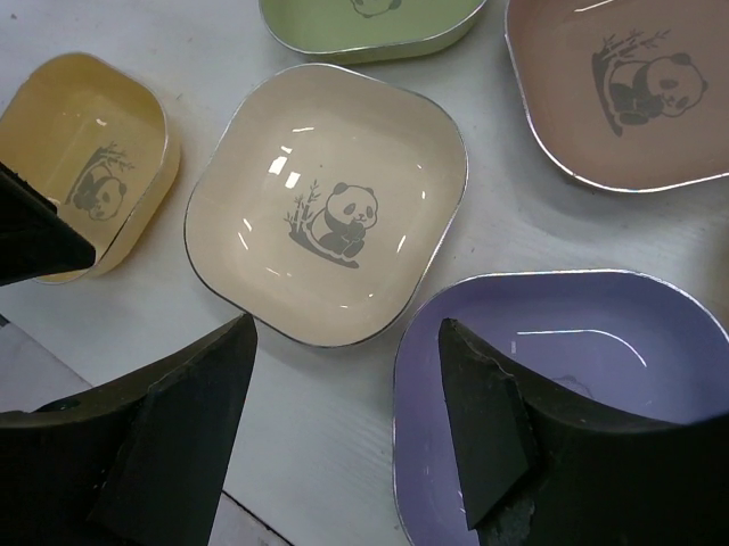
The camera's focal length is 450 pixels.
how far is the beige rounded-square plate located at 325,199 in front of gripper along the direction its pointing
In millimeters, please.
129
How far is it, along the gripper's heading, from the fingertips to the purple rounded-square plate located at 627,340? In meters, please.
0.032
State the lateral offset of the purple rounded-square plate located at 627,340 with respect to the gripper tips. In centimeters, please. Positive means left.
-13.4
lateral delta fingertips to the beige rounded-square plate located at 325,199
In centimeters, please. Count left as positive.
1.9
